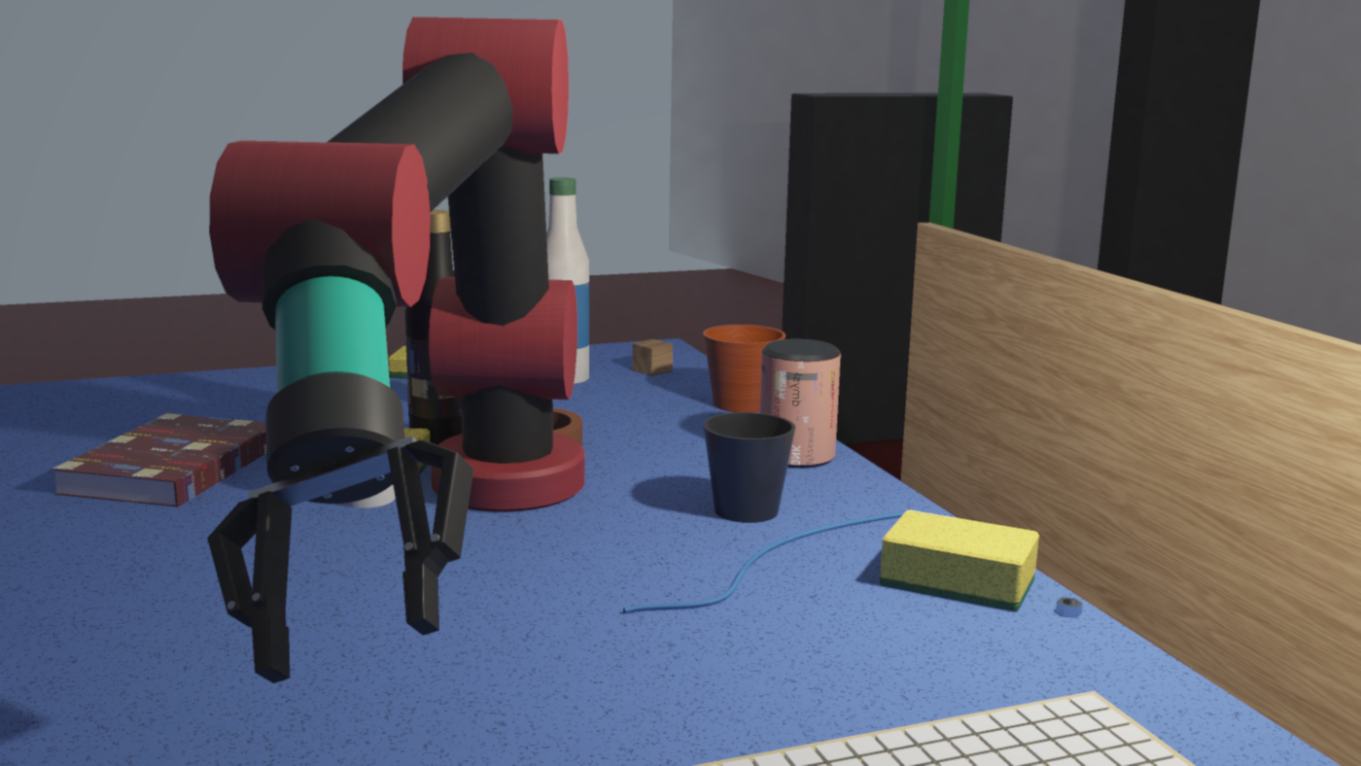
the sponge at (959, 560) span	0.4ft
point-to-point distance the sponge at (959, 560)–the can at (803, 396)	1.0ft
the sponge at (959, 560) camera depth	3.2ft
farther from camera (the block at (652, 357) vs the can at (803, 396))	the block
